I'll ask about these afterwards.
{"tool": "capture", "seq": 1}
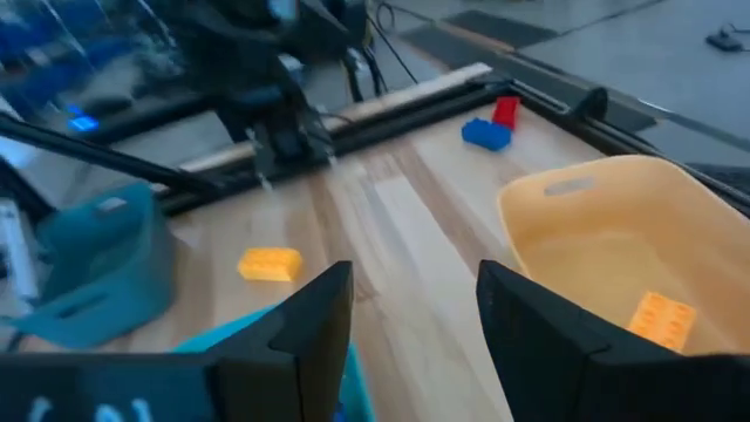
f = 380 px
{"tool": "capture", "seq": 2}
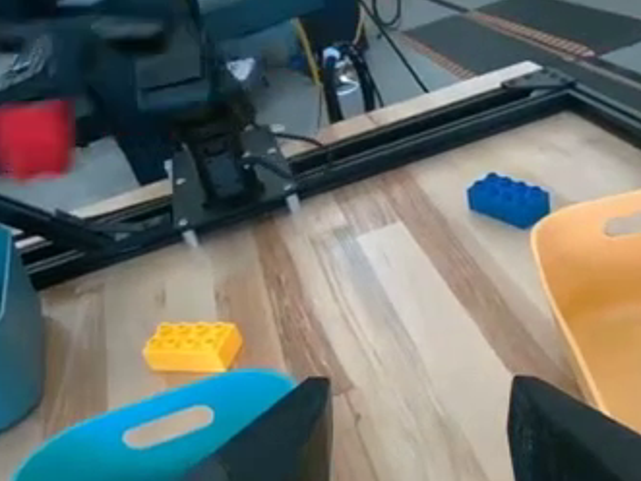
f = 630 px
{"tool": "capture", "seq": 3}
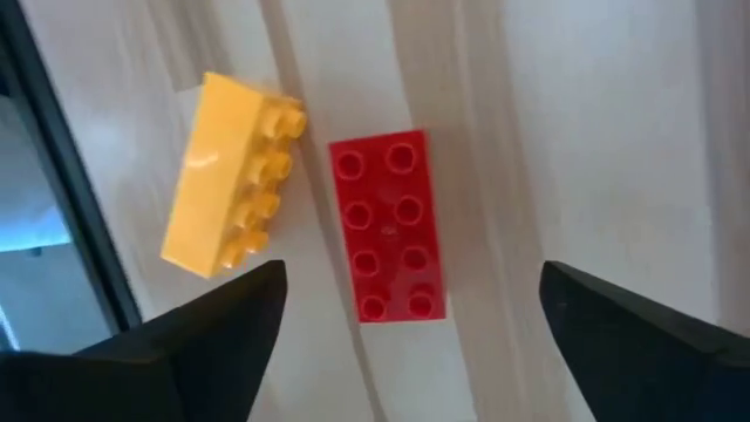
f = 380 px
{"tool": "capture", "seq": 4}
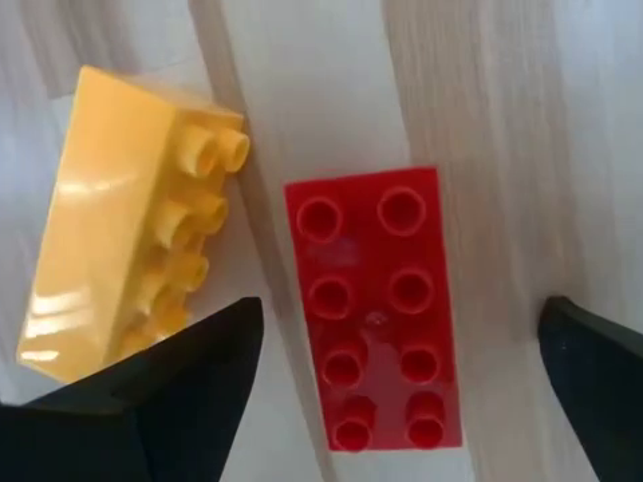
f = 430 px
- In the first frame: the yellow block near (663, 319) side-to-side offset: 18.7 centimeters right
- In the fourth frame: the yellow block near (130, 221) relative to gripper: 5.1 centimeters left, 3.3 centimeters up, 2.4 centimeters back
